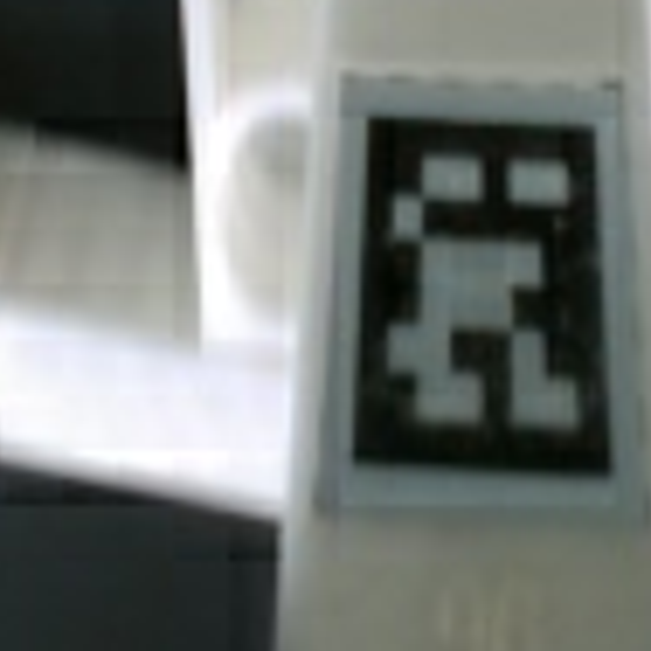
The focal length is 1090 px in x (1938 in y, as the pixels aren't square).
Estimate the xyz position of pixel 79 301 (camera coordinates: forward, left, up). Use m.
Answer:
(0.199, 0.044, 0.003)

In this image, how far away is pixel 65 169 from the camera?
215mm

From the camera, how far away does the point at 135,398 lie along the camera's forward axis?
201 millimetres

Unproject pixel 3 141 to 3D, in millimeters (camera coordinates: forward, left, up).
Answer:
(216, 62, 20)

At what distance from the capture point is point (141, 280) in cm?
20.3

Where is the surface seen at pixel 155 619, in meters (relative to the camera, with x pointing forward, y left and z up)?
(0.259, 0.039, -0.038)

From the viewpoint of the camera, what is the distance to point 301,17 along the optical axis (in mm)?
186

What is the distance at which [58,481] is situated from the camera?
0.807 feet

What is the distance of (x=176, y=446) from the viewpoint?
0.669 feet

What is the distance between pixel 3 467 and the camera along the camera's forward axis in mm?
245

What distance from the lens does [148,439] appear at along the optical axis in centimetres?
20.4

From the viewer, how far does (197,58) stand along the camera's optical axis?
0.176 meters
